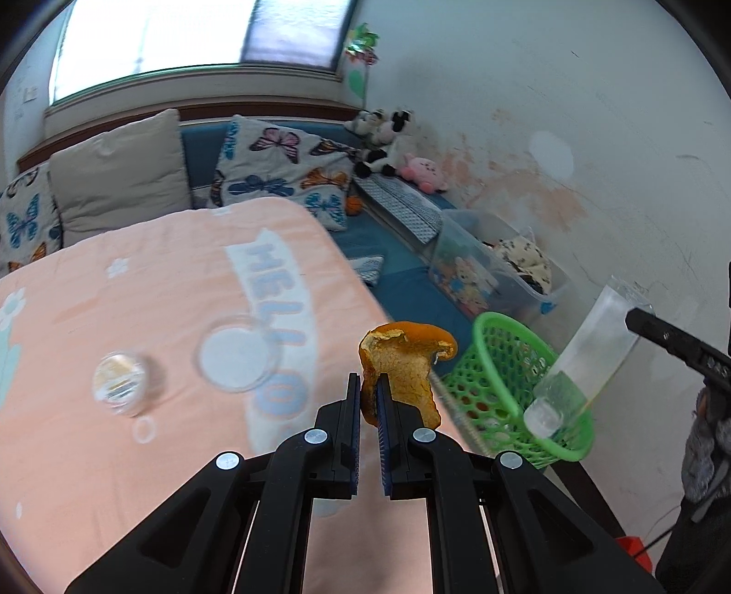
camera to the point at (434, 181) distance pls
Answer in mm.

1123 mm

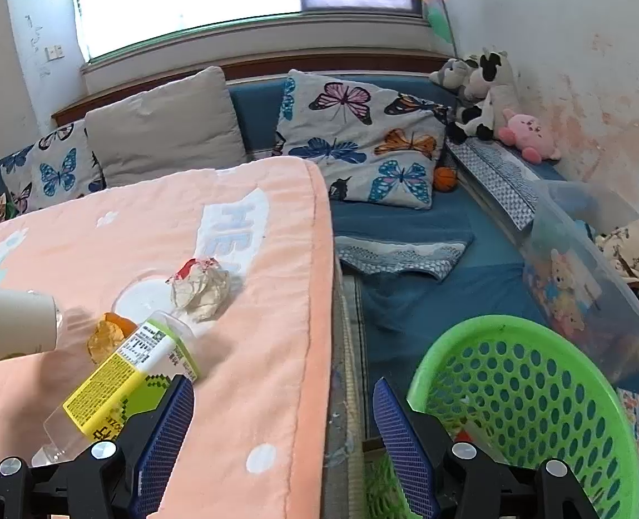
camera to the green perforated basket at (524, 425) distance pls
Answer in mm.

306 mm

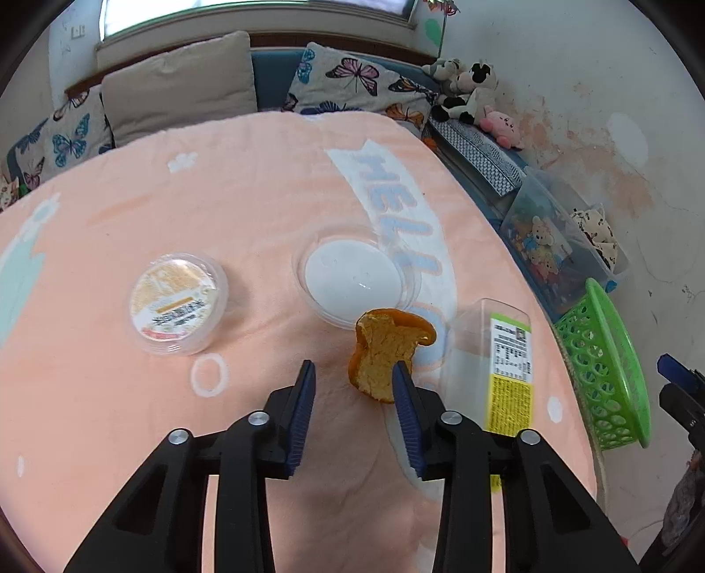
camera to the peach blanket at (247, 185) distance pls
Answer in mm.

240 mm

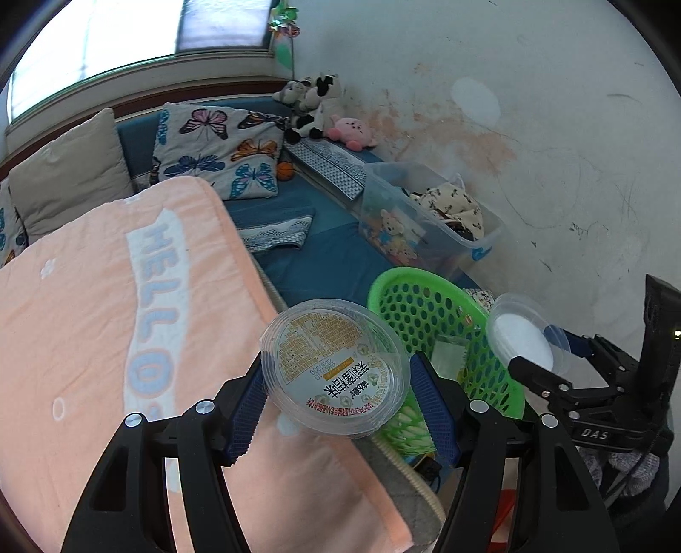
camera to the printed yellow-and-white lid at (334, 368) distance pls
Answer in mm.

115 mm

